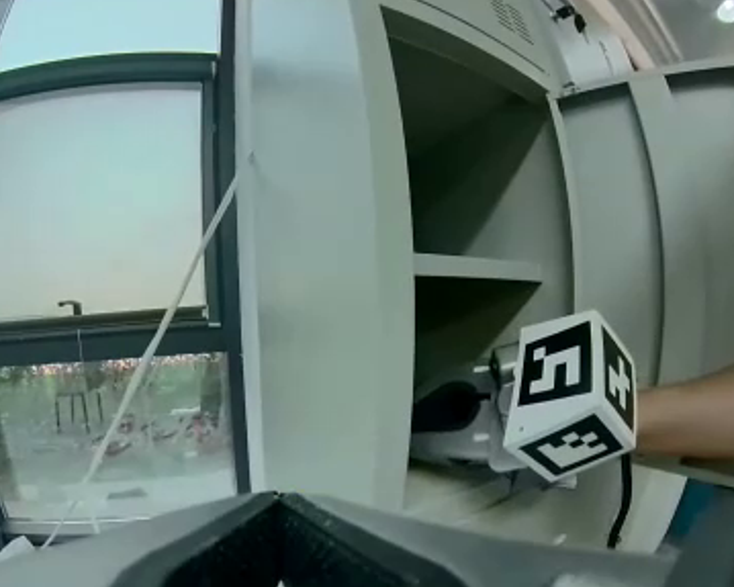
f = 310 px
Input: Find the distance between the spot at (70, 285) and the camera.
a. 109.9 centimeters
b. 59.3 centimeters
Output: b. 59.3 centimeters
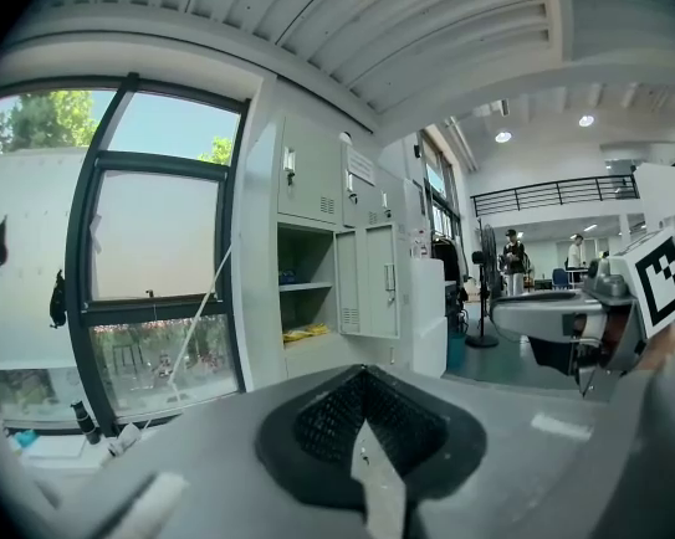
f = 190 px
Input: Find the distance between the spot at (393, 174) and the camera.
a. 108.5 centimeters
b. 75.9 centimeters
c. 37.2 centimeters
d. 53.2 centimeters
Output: a. 108.5 centimeters
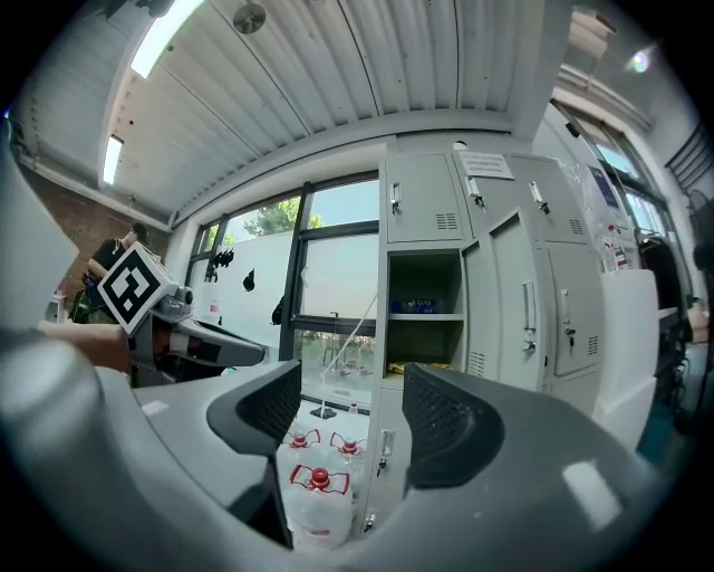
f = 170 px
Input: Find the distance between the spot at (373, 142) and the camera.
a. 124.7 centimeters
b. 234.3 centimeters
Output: a. 124.7 centimeters
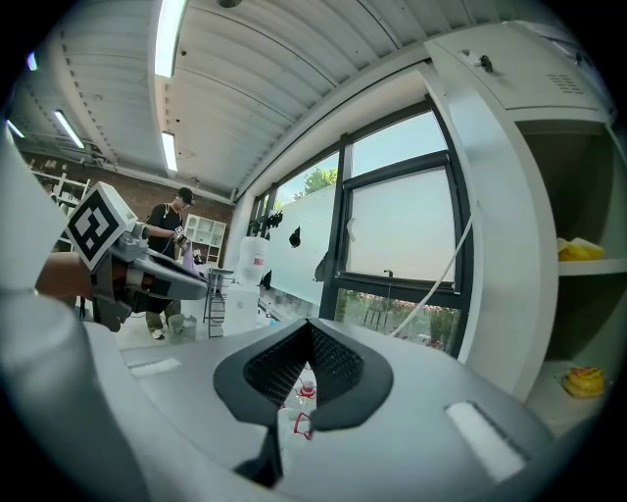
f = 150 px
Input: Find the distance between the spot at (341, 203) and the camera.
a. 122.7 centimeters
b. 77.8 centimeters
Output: a. 122.7 centimeters
